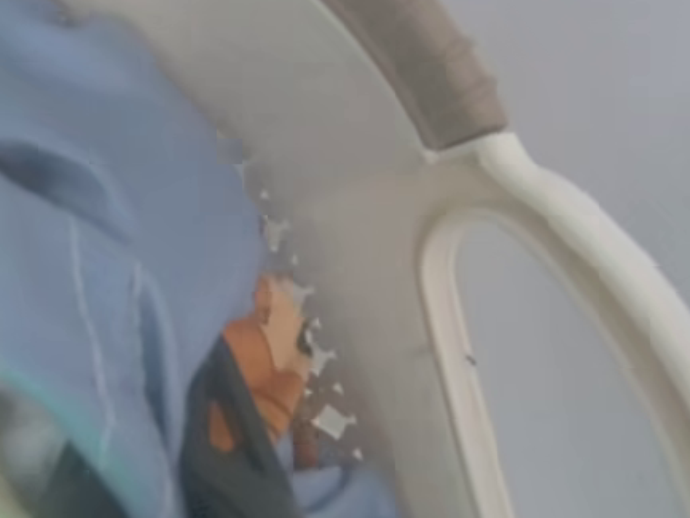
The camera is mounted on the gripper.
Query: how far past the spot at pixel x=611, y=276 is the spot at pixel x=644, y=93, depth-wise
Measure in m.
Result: approx. 0.305 meters
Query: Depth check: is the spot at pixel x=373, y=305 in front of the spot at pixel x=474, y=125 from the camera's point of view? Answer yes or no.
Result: no
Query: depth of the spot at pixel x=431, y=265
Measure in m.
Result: approx. 0.133 meters
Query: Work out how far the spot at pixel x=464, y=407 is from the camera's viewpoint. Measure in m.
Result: approx. 0.134 meters
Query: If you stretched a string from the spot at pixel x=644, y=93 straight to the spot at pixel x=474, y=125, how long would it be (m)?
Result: approx. 0.326 meters
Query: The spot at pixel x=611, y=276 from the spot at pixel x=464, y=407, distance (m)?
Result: approx. 0.037 meters
